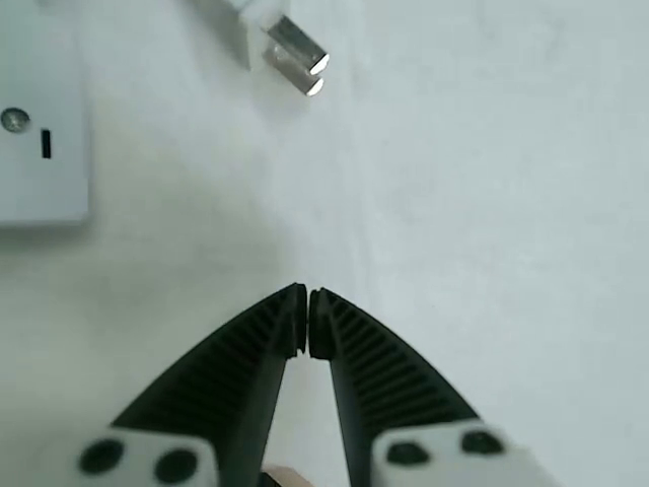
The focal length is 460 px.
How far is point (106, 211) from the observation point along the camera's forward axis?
0.449ft

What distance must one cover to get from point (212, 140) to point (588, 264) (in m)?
0.124

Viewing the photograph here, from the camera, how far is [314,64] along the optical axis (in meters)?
0.108

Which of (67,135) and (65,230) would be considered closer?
(67,135)

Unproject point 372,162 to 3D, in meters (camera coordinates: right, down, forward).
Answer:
(0.011, -0.024, 0.136)

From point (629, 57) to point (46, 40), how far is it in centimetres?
15.4

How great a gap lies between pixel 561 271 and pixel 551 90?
56 mm

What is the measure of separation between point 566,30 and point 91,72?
0.132 meters

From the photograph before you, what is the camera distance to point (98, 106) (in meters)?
0.128

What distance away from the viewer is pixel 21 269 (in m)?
0.140

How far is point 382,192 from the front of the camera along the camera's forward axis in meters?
0.138

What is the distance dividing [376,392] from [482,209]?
7.4 cm

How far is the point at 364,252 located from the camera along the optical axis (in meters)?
0.143

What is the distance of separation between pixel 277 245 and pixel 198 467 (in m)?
0.079

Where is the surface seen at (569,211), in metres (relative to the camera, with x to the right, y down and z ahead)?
(0.072, -0.010, 0.143)

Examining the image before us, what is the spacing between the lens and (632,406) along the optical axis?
165 mm

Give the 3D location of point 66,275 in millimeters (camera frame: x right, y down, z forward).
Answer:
(-83, 10, 142)

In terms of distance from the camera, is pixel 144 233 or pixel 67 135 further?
pixel 144 233

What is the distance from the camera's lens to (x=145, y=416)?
83 mm

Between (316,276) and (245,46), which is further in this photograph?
(316,276)

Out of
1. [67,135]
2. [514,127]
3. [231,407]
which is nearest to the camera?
[231,407]

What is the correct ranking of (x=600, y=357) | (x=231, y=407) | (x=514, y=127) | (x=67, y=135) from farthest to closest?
(x=600, y=357) → (x=514, y=127) → (x=67, y=135) → (x=231, y=407)

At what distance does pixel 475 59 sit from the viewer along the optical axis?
129mm
